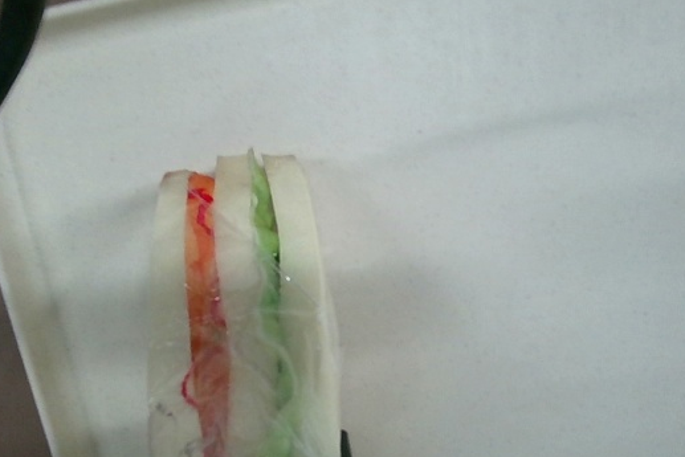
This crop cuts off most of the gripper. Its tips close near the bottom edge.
lateral and vertical fingertip move to the wrapped sandwich located at (243, 390) (mm; count right and down as positive) = [-1, -38]
camera depth of the wrapped sandwich located at (243, 390) (mm) = 113
